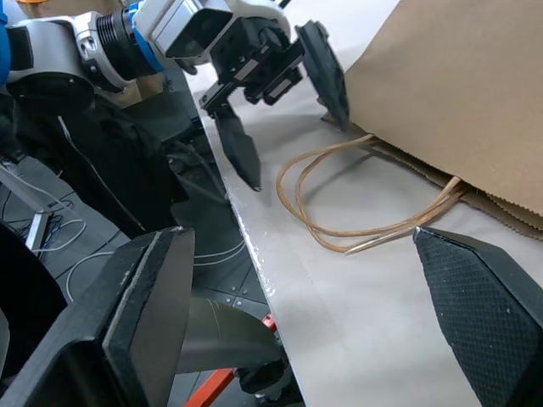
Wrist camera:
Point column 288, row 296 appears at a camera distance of 19.2 cm.
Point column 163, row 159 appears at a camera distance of 93.0 cm.
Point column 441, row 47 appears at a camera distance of 23.9 cm.
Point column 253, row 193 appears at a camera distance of 25.5 cm.
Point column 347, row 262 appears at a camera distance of 19.8 cm.
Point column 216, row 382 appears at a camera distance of 77.7 cm.
